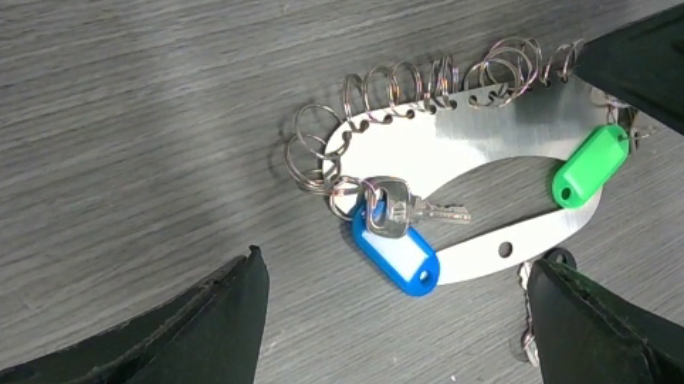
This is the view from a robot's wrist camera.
Question: A curtain drawn across the picture starting from the left side would cover which first, the green-tagged key seen at (600, 153) or the blue-tagged key seen at (407, 260)?
A: the green-tagged key
B: the blue-tagged key
Answer: B

Question: Suppose the picture is shown in a mirror. Does the green-tagged key seen at (600, 153) then appear on the left?
A: no
B: yes
Answer: B

